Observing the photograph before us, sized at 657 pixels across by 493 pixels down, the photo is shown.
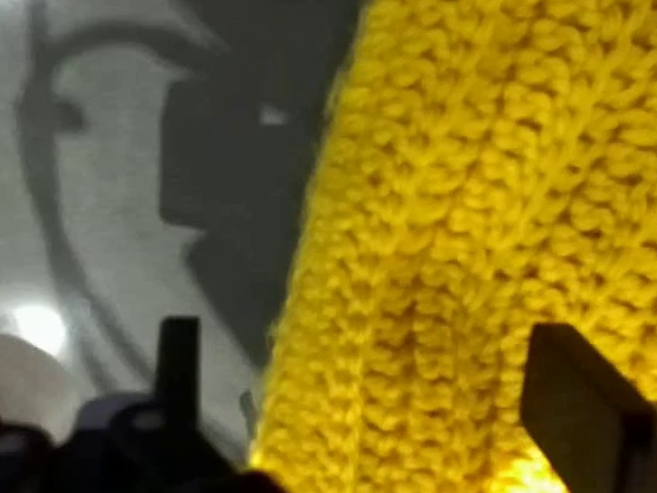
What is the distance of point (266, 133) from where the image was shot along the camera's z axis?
227 mm

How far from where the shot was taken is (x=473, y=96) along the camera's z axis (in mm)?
186

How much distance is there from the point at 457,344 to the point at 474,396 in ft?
0.039

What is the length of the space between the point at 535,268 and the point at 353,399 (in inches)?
1.87

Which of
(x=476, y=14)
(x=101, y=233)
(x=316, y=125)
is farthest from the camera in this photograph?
(x=101, y=233)

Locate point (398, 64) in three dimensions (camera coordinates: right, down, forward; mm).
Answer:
(14, -38, 189)

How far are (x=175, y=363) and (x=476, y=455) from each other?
8.4cm

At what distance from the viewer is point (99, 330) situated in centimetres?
25.3

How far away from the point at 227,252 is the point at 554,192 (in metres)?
0.090

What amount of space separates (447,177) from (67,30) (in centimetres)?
11.7

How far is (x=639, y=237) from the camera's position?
0.185 m

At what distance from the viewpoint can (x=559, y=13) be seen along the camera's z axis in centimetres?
18.0

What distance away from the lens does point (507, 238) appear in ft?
0.624

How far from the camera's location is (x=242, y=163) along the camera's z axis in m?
0.230

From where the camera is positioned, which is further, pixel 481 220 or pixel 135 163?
pixel 135 163

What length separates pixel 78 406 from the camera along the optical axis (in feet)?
0.855

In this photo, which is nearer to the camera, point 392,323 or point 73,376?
point 392,323

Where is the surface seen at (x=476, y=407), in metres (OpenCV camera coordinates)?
(0.032, 0.035, 0.193)

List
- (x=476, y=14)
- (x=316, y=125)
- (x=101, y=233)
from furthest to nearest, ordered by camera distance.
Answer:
(x=101, y=233) → (x=316, y=125) → (x=476, y=14)

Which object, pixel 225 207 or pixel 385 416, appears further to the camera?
pixel 225 207

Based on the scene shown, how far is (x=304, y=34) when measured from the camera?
21.9cm

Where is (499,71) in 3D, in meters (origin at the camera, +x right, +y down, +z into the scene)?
(0.034, -0.035, 0.184)
